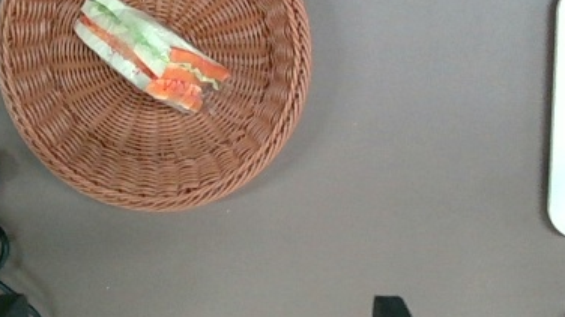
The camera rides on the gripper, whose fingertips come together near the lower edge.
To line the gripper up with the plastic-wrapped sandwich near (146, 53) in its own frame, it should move 6.9 cm to the left and 5.2 cm up.
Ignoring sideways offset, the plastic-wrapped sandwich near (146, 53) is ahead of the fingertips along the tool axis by 32.4 cm.
